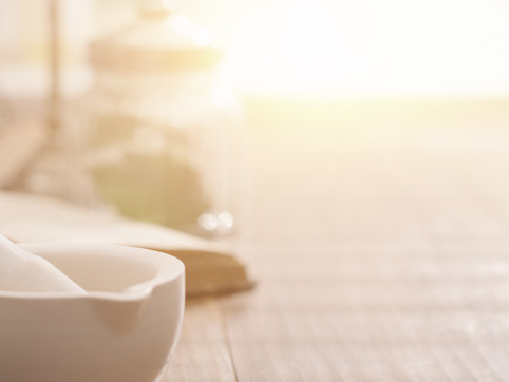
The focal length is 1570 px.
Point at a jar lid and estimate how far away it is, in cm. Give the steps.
Pixel: (156, 44)
Endpoints: (89, 48), (217, 45)
Span in pixels = sqrt((217 - 89)**2 + (48 - 45)**2) = 128 px
Real span ~ 9.4 cm
Distance from the camera = focal length * real span / span in pixels = 1570 * 9.4 / 128 = 115.3 cm
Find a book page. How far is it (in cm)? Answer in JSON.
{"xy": [72, 222], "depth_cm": 97.2}
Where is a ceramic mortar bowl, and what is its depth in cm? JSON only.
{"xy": [44, 345], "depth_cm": 64.4}
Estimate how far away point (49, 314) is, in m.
0.639
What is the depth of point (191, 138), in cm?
120.8
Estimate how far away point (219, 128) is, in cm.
124.2
